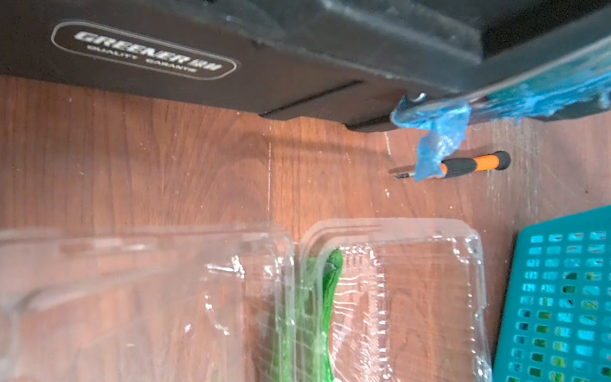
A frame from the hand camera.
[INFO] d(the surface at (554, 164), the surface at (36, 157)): 0.490 m.
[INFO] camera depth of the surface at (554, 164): 0.459 m.
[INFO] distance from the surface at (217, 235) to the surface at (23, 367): 0.099 m.
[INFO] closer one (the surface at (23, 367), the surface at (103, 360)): The surface at (23, 367).
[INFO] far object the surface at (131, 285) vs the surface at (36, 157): The surface at (131, 285).
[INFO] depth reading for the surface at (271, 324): 0.203 m.
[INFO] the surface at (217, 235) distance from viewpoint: 0.182 m.
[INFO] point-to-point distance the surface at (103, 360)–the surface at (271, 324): 0.090 m.
